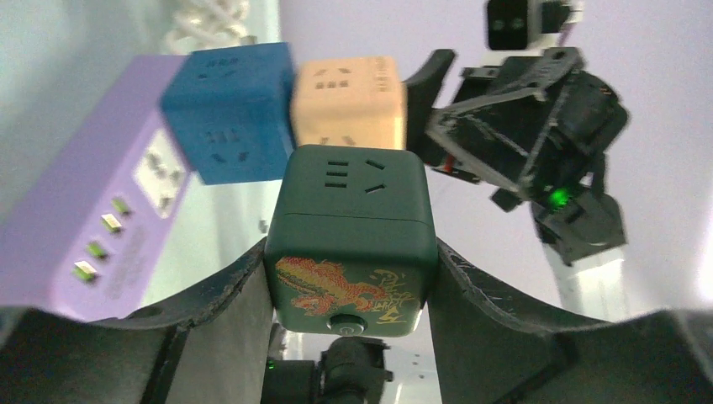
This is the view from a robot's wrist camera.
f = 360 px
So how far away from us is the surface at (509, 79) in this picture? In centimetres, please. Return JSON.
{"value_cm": 26.8}
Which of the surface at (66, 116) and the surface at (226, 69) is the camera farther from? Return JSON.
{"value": "surface at (226, 69)"}
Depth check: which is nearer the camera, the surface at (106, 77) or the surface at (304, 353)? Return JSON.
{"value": "surface at (106, 77)"}
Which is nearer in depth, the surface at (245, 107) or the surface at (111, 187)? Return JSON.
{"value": "surface at (111, 187)"}
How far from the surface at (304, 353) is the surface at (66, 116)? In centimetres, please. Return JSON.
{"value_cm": 71.6}
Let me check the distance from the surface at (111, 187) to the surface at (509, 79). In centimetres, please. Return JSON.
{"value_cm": 26.0}
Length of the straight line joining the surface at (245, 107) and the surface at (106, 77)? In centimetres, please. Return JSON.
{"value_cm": 7.7}
